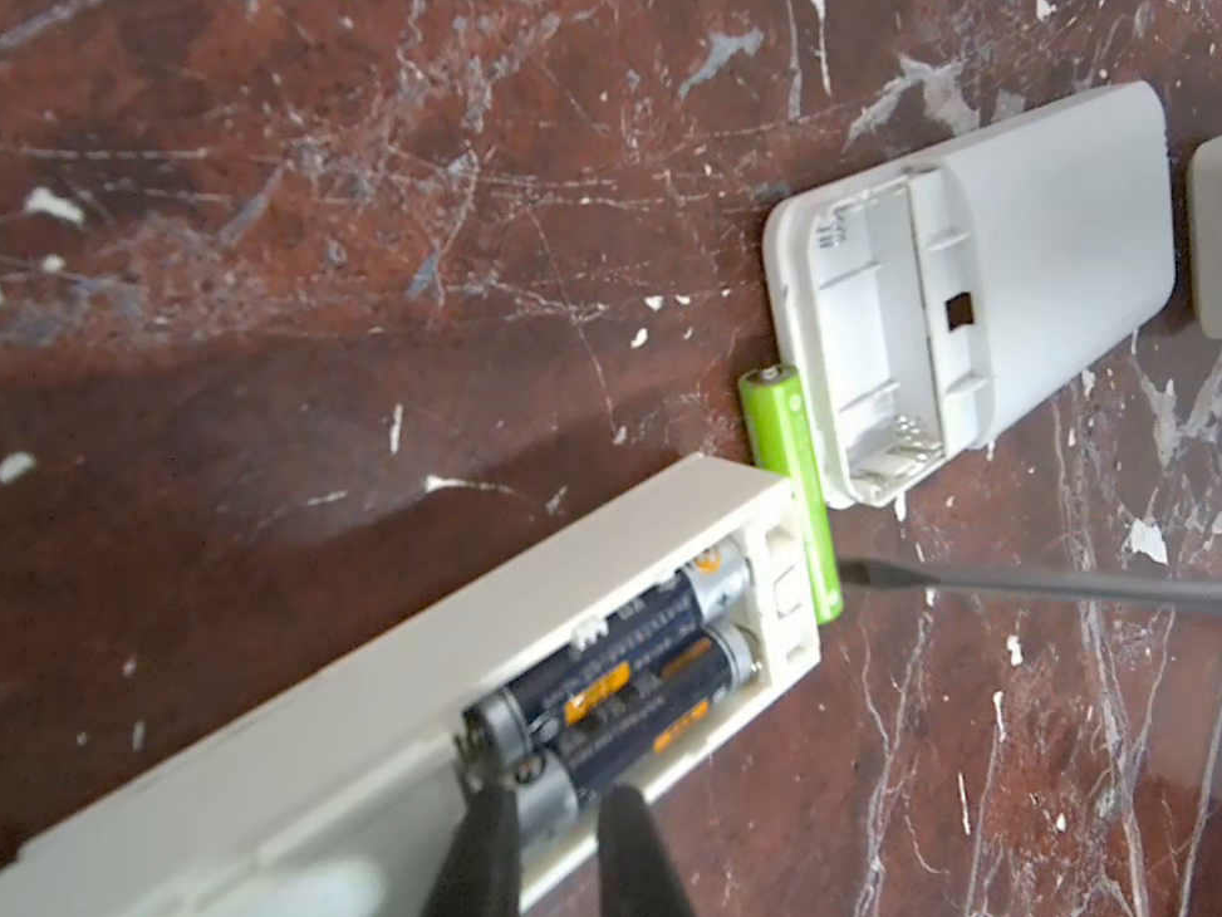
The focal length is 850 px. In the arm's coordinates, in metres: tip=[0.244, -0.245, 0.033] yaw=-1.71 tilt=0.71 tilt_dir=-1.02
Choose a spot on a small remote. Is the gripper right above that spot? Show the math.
Small remote: at (1036, 234)
Spot straight below the gripper: (543, 843)
Offset right in the image ≈ 0.121 m
Offset up in the image ≈ 0.071 m
Image right, in the arm's axes = (cos(yaw), sin(yaw)) = (cos(-1.71), sin(-1.71)) = (-0.139, -0.990)
Image up, in the arm's axes = (-sin(yaw), cos(yaw)) = (0.990, -0.139)
Move = offset right · image right + offset up · image up = 0.121 · (-0.139, -0.990) + 0.071 · (0.990, -0.139) = (0.053, -0.130) m
Goal = tip + move = (0.244, -0.245) + (0.053, -0.130) = (0.297, -0.375) m
Length of the move = √(0.053² + (-0.130)²) = 0.140 m
Lined up (within 0.02 m)? 0.140 ≥ 0.02, so no
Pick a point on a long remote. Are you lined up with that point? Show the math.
Long remote: at (137, 819)
Spot straight below the gripper: (543, 843)
Offset right in the image ≈ -0.038 m
Offset up in the image ≈ 0.007 m
Image right, in the arm's axes = (cos(yaw), sin(yaw)) = (cos(-1.71), sin(-1.71)) = (-0.139, -0.990)
Image up, in the arm's axes = (-sin(yaw), cos(yaw)) = (0.990, -0.139)
Move = offset right · image right + offset up · image up = -0.038 · (-0.139, -0.990) + 0.007 · (0.990, -0.139) = (0.012, 0.037) m
Goal = tip + move = (0.244, -0.245) + (0.012, 0.037) = (0.256, -0.208) m
Length of the move = √(0.012² + 0.037²) = 0.039 m
Lined up (within 0.02 m)? 0.039 ≥ 0.02, so no
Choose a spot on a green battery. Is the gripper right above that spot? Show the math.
Green battery: at (779, 417)
Spot straight below the gripper: (543, 843)
Offset right in the image ≈ 0.060 m
Offset up in the image ≈ 0.040 m
Image right, in the arm's axes = (cos(yaw), sin(yaw)) = (cos(-1.71), sin(-1.71)) = (-0.139, -0.990)
Image up, in the arm's axes = (-sin(yaw), cos(yaw)) = (0.990, -0.139)
Move = offset right · image right + offset up · image up = 0.060 · (-0.139, -0.990) + 0.040 · (0.990, -0.139) = (0.031, -0.065) m
Goal = tip + move = (0.244, -0.245) + (0.031, -0.065) = (0.275, -0.310) m
Length of the move = √(0.031² + (-0.065)²) = 0.072 m
Lined up (within 0.02 m)? 0.072 ≥ 0.02, so no
